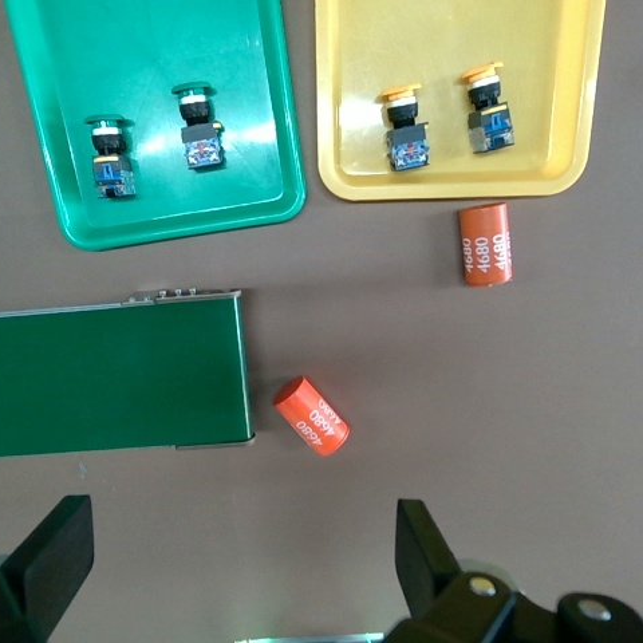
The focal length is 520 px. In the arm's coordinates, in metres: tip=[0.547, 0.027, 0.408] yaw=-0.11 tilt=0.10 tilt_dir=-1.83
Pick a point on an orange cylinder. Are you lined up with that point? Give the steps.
Orange cylinder: pixel (484, 224)
Going straight down, the gripper lands at: (274, 298)
Offset right in the picture ≈ 0.211 m
Offset up in the picture ≈ 0.080 m
Picture right, in the arm's axes = (cos(yaw), sin(yaw)) = (cos(-0.11), sin(-0.11)) = (0.994, -0.110)
Picture up, in the arm's axes = (-sin(yaw), cos(yaw)) = (0.110, 0.994)
Move = offset right * picture right + offset up * picture up = 0.211 * (0.994, -0.110) + 0.080 * (0.110, 0.994) = (0.219, 0.056) m
New position = tip + move = (0.547, 0.027) + (0.219, 0.056) = (0.766, 0.083) m
Length of the move = sqrt(0.219^2 + 0.056^2) = 0.226 m
Lined up (within 0.02 m)? 0.226 >= 0.02, so no
